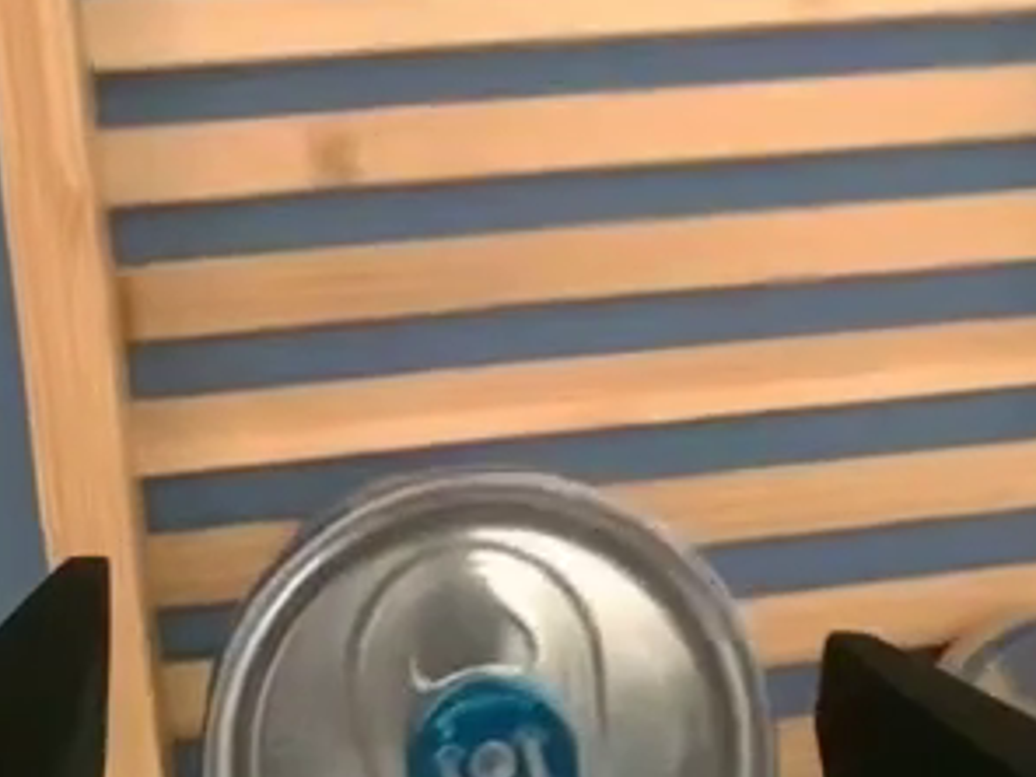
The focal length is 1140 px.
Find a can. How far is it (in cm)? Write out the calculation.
Pixel: (488, 726)
Edges: (204, 763), (768, 763)
Size in pixels = 768 - 204 = 564 px
Actual size: about 5.1 cm
Distance = focal length * actual size / size in pixels = 1140 * 5.1 / 564 = 10.3 cm
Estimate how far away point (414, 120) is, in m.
0.229
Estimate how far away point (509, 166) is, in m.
0.232
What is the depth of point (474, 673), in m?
0.102
